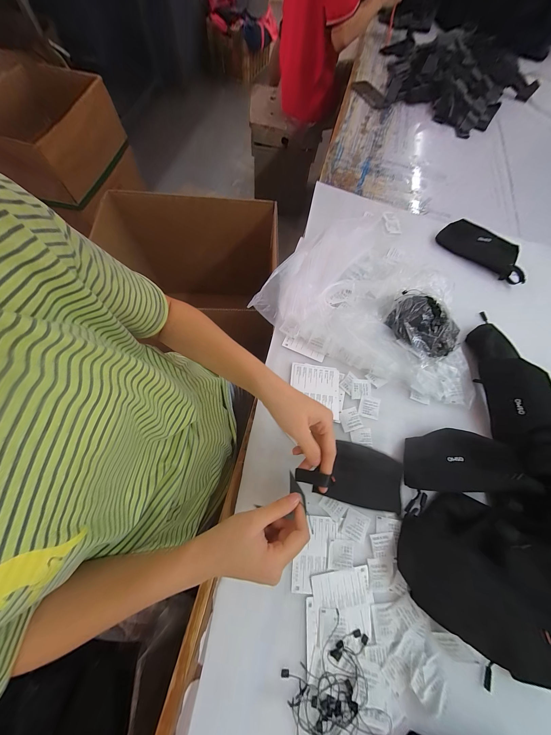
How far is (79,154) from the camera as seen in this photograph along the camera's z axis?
124.8cm

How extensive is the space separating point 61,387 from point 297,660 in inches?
17.78

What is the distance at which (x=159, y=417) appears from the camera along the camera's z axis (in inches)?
10.87

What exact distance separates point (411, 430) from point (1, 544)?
20.70 inches

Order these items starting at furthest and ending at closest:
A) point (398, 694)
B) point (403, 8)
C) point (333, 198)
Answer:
point (403, 8)
point (333, 198)
point (398, 694)

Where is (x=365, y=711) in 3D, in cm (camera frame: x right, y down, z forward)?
(11.5, 44.0, 30.2)

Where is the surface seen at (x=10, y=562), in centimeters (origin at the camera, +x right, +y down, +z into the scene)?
(-17.6, 13.0, 15.7)

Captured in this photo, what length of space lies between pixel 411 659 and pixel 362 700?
82mm

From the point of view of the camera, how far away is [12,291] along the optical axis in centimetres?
15.7

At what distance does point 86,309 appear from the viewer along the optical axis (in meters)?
0.215

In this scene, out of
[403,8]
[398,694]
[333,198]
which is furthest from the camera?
[403,8]

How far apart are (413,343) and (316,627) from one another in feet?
1.596

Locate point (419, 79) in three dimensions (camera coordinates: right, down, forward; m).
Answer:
(0.548, -1.099, 0.900)

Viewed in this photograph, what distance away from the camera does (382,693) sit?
30.8 centimetres

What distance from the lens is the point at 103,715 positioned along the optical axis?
1.645ft

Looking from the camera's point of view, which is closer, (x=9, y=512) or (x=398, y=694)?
(x=9, y=512)

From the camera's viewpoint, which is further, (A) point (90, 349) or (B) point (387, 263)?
(B) point (387, 263)

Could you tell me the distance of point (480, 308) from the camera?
22.41 inches

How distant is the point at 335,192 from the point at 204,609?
37.96 inches

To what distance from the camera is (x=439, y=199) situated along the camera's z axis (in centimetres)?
70.7

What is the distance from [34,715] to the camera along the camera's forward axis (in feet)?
1.588

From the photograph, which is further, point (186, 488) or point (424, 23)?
point (424, 23)

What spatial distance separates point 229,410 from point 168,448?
0.155 m
